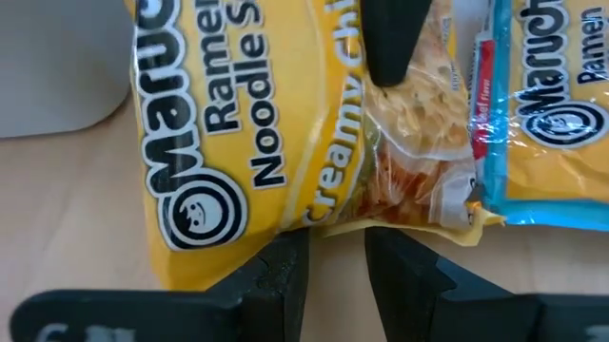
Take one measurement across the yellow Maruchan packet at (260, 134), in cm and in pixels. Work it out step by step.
True span ≈ 10.0 cm
Opposite edges: (141, 148), (467, 111)
Span in the image = √((467 − 141)² + (148 − 111)²) = 328 px
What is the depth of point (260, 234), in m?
0.088
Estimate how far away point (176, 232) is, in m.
0.083
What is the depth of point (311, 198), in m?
0.088
